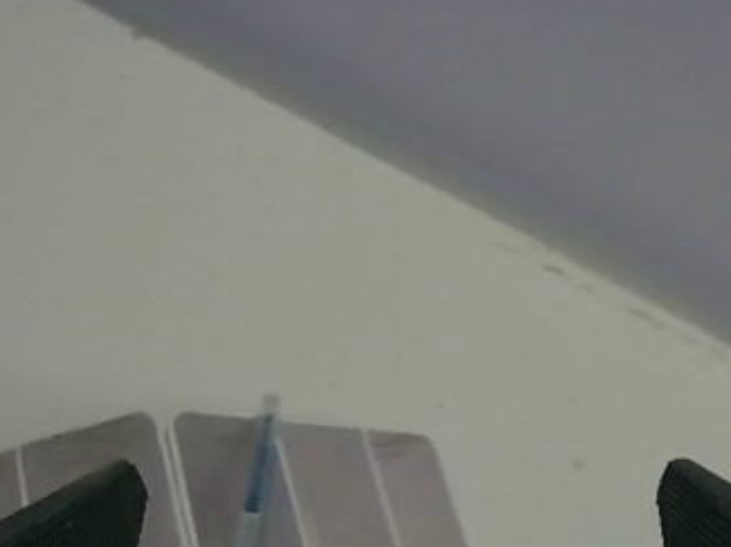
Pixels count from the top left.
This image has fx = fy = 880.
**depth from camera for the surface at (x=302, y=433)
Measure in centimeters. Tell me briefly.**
Along the camera's viewing axis, the surface at (x=302, y=433) is 37.9 centimeters out.

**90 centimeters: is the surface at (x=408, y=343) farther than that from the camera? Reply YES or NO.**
NO

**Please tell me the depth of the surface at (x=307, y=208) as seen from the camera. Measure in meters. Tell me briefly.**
From where the picture was taken, the surface at (x=307, y=208) is about 0.593 meters away.

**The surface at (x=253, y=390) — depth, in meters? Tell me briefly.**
From the lens, the surface at (x=253, y=390) is about 0.502 meters away.

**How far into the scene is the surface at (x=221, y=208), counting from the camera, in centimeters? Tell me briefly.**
The estimated depth of the surface at (x=221, y=208) from the camera is 56.9 centimeters.

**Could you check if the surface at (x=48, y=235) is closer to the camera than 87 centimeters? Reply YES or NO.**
YES

